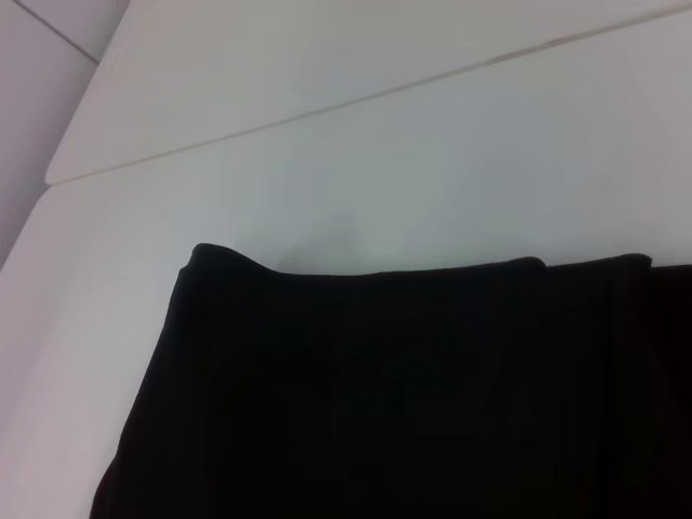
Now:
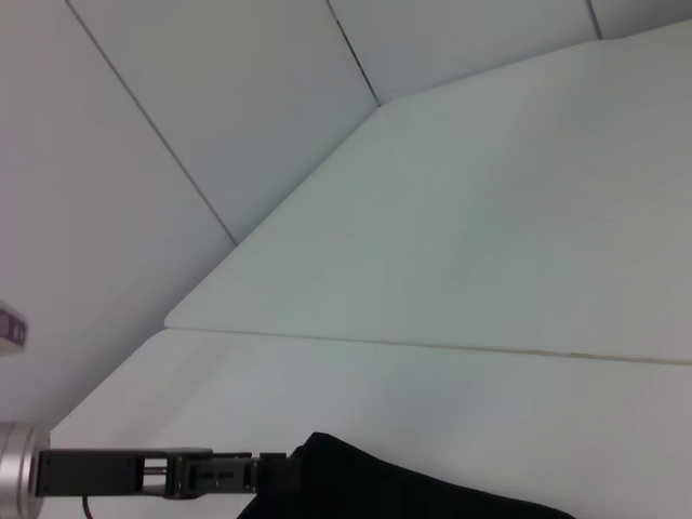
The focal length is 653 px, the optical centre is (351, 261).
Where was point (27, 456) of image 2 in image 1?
out of view
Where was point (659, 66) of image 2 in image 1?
out of view
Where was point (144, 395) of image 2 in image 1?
[49, 267]
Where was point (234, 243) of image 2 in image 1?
[94, 62]
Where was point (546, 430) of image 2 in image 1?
[539, 152]
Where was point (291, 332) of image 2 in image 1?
[191, 142]
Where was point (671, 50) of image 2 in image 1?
out of view
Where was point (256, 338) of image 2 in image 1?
[154, 163]
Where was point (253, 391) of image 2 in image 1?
[169, 225]
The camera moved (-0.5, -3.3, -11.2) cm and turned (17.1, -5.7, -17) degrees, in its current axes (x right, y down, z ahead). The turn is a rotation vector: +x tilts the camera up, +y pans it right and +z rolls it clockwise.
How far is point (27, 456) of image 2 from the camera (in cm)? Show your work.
Match in image 1: out of view, so can't triangulate
Depth ≈ 32.4 cm
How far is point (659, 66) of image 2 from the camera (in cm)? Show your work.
Match in image 1: out of view, so can't triangulate
Depth ≈ 73.8 cm
